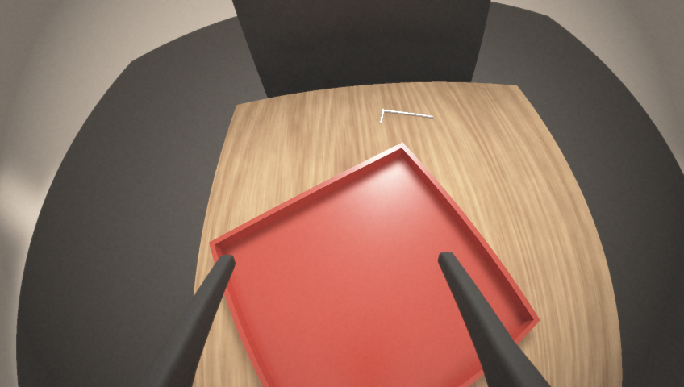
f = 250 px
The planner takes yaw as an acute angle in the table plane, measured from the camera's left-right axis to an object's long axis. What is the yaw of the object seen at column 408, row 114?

About 13°.

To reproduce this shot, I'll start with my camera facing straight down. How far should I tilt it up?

About 31°.

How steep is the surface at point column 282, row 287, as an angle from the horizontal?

About 0°.

